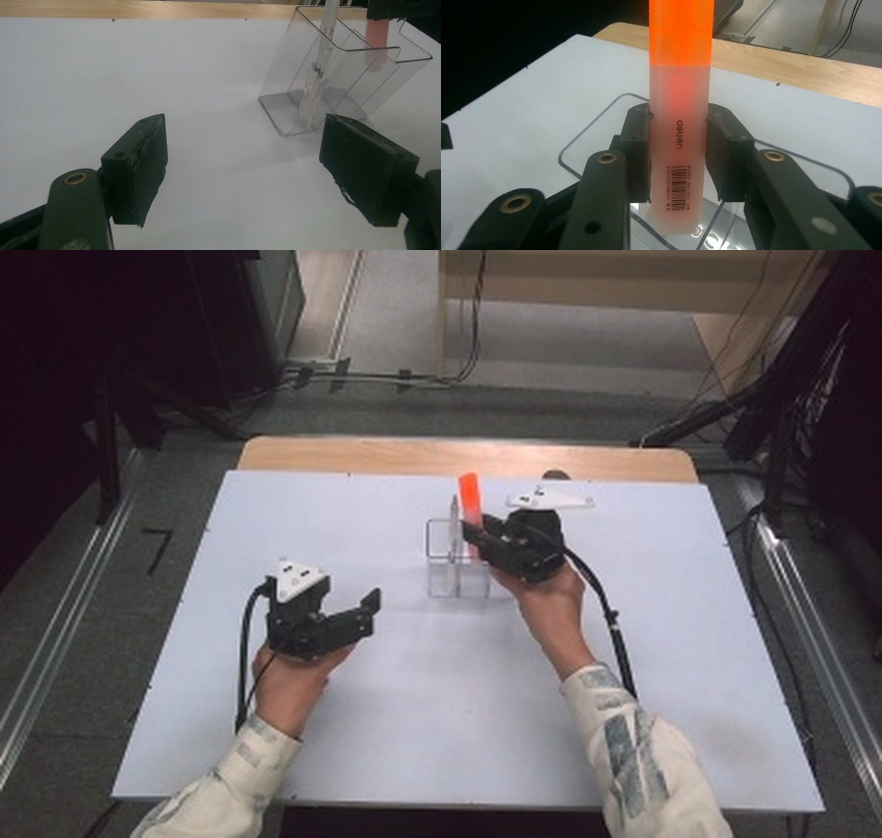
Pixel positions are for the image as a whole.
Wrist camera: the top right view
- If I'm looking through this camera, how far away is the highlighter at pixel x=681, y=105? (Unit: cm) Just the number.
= 8.6
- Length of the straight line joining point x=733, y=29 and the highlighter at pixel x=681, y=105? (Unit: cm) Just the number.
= 184.6
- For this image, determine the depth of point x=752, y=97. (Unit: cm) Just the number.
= 26.8
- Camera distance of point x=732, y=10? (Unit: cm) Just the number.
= 179.3
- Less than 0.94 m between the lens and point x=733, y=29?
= no
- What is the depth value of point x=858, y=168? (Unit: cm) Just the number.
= 19.2
